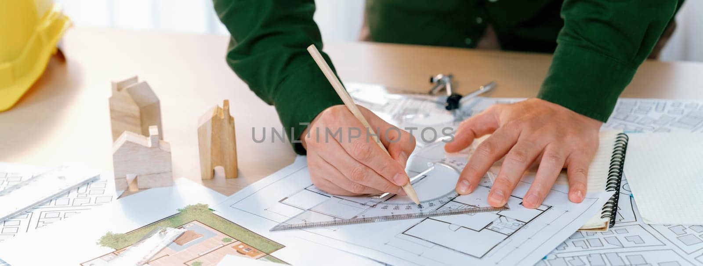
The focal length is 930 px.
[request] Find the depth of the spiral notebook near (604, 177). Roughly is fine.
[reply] Maybe 93 centimetres.
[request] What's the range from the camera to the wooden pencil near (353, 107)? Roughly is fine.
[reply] The wooden pencil near (353, 107) sits about 90 centimetres away.
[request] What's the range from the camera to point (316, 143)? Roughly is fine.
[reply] Approximately 92 centimetres.
